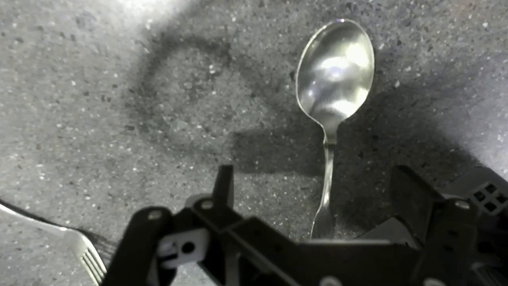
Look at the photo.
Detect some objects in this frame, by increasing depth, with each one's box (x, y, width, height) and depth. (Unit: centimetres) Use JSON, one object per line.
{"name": "silver metal spoon", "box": [296, 19, 78, 220], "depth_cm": 14.7}
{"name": "silver metal fork", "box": [0, 203, 106, 83], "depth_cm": 21.3}

